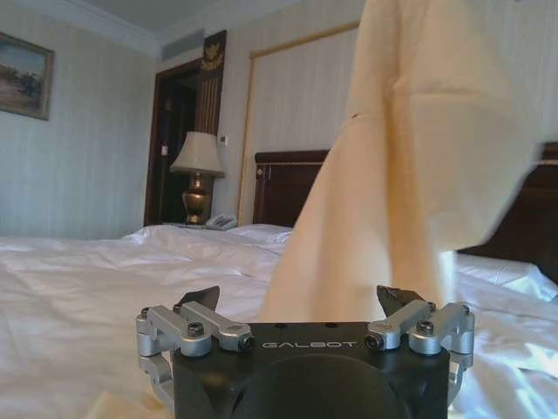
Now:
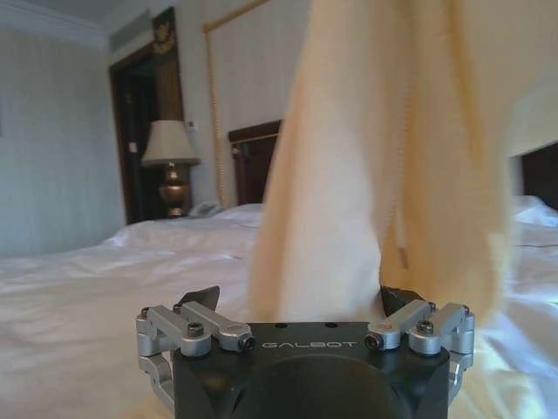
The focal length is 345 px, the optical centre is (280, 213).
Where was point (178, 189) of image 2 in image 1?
[199, 198]
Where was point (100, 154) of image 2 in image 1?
[133, 153]
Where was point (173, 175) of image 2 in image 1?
[198, 184]
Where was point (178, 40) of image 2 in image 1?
[225, 61]
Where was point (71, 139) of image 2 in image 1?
[109, 134]
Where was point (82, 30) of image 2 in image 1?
[139, 38]
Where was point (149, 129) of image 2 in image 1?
[183, 138]
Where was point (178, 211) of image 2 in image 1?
[195, 218]
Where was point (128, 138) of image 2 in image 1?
[162, 142]
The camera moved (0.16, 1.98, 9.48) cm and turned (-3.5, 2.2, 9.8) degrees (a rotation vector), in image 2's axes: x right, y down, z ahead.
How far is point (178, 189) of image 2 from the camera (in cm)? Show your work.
In image 1: (199, 198)
Lens distortion: small
Corrected for the turn = (199, 198) rotated by (3.5, -2.2, -9.8) degrees = (181, 192)
Disparity in x = 181 - 178 = 3 px, too small to triangulate
Depth ≈ 255.9 cm
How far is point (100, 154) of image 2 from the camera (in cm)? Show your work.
In image 1: (133, 153)
Lens distortion: small
Corrected for the turn = (133, 153) rotated by (3.5, -2.2, -9.8) degrees = (105, 158)
Disparity in x = 105 - 100 = 5 px, too small to triangulate
Depth ≈ 342.5 cm
